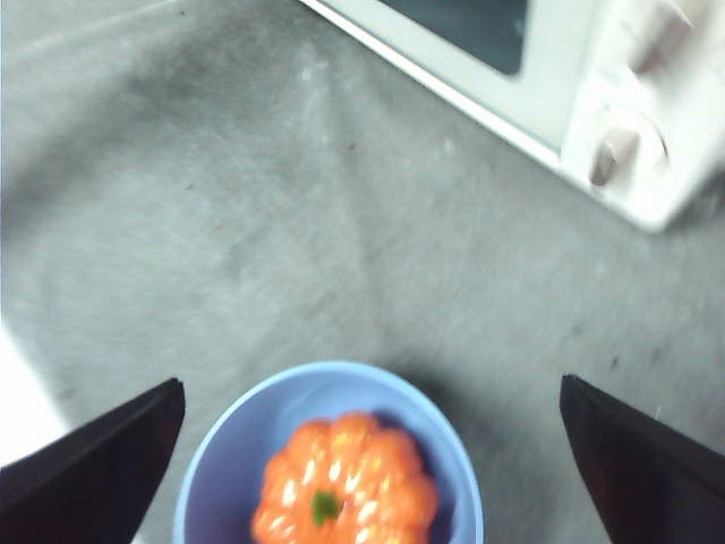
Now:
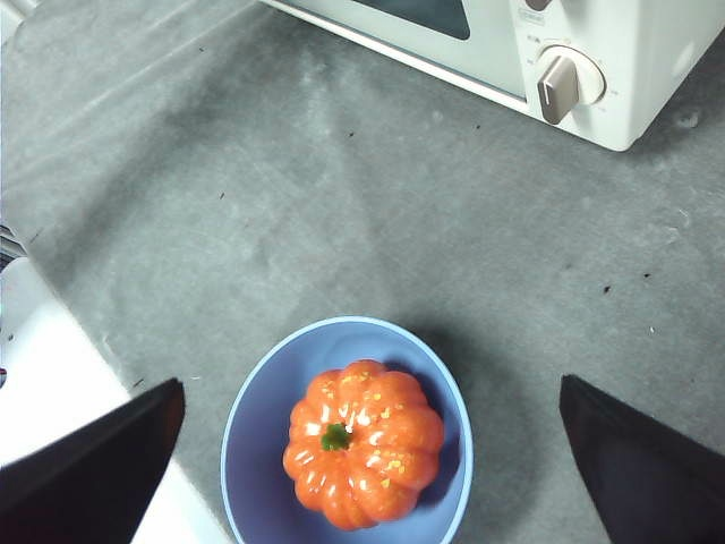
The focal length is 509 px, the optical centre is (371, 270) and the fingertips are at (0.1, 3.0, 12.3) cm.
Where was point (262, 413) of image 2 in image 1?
[228, 464]
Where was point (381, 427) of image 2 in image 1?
[378, 498]
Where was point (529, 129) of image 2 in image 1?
[547, 179]
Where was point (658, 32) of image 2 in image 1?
out of view
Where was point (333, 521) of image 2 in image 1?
out of view
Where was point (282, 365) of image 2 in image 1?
[256, 409]
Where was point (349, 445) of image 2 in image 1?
[339, 515]
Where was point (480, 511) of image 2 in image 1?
out of view
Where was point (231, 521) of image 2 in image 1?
out of view
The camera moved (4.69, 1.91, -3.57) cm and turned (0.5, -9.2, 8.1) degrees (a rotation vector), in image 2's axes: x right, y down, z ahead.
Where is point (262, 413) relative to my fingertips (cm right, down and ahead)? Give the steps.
Match in image 1: (228, 464)
Lens distortion: small
With the camera's turn undone = (228, 464) rotated by (-0.5, 9.2, -8.1) degrees = (340, 476)
Parallax in x = 340 − 262 = 78 px
Pixels from centre = 340 − 371 = -31 px
Depth = (focal length × move right − pixels from centre × move ahead) ÷ parallax = (509 × 4.69 − (-31) × (-3.57)) ÷ 78 = (2387.21 − 110.67) ÷ 78 = 2276.54 ÷ 78 = 29.2 cm
Right of the camera = (x − centre x) × depth ÷ focal length = (262 − 371) × 29.2 ÷ 509 = -6.3 cm
Down from the camera = (y − centre y) × depth ÷ focal length = (413 − 270) × 29.2 ÷ 509 = 8.2 cm
From the fingertips = (right, down, depth) − fingertips = (-6.3, 8.2, 29.2) − (0.1, 3.0, 12.3) = (-6.4, 5.2, 16.9) cm
Between the fingers? no
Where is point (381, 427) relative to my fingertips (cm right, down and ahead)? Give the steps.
Match in image 1: (378, 498)
Lens distortion: small
With the camera's turn undone = (378, 498) rotated by (-0.5, 9.2, -8.1) degrees = (494, 499)
Parallax in x = 494 − 381 = 113 px
Pixels from centre = 494 − 371 = 123 px
Depth = (focal length × move right − pixels from centre × move ahead) ÷ parallax = (509 × 4.69 − 123 × (-3.57)) ÷ 113 = (2387.21 − (-439.11)) ÷ 113 = 2826.32 ÷ 113 = 25.0 cm
Right of the camera = (x − centre x) × depth ÷ focal length = (381 − 371) × 25.0 ÷ 509 = 0.5 cm
Down from the camera = (y − centre y) × depth ÷ focal length = (427 − 270) × 25.0 ÷ 509 = 7.7 cm
From the fingertips = (right, down, depth) − fingertips = (0.5, 7.7, 25.0) − (0.1, 3.0, 12.3) = (0.4, 4.7, 12.7) cm
Between the fingers? no
